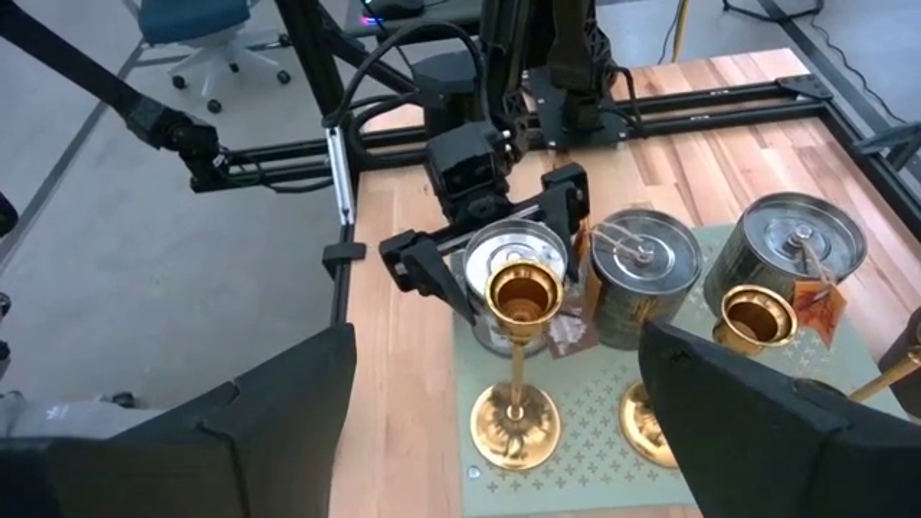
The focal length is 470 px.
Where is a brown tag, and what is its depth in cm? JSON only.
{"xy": [570, 333], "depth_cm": 39.3}
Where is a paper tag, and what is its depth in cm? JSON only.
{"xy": [820, 302], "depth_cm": 30.7}
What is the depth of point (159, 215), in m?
2.017
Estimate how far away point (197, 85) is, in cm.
245.7
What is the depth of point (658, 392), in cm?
9.8
